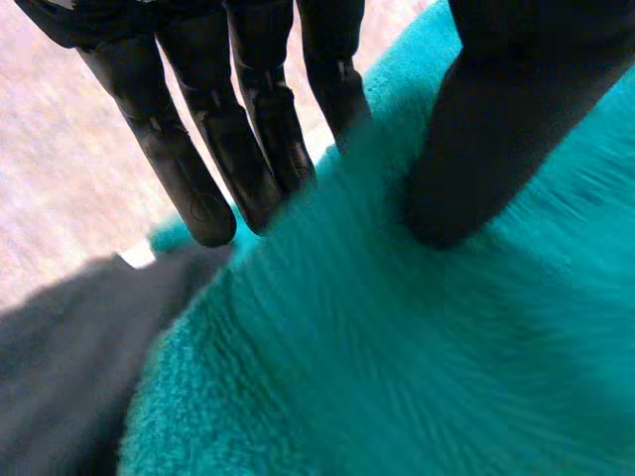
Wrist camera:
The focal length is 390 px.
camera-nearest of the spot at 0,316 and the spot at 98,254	spot at 0,316
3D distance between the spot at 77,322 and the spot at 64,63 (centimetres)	38.4
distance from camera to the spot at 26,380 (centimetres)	22.3
